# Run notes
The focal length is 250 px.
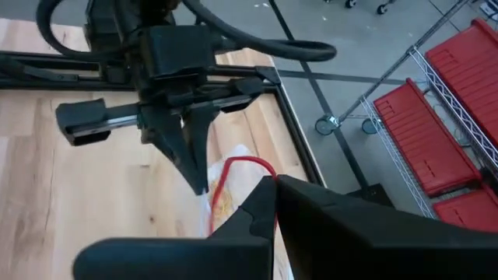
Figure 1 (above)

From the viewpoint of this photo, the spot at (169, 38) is eighteen centimetres away.
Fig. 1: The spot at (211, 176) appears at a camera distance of forty-eight centimetres.
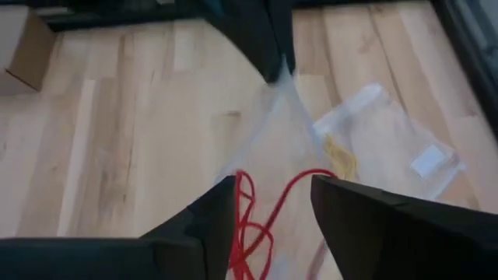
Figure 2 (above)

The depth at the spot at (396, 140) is thirty-one centimetres.
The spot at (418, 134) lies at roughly thirty-two centimetres from the camera.
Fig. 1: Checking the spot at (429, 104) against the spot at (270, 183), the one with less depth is the spot at (270, 183).
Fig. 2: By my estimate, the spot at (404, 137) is thirty-two centimetres from the camera.
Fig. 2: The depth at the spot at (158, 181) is thirty centimetres.
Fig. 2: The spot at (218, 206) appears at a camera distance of eight centimetres.
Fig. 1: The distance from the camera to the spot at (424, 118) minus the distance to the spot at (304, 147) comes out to sixty-one centimetres.
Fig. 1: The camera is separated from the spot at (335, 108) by one hundred eighty-seven centimetres.
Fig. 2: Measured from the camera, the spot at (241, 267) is twenty-seven centimetres away.
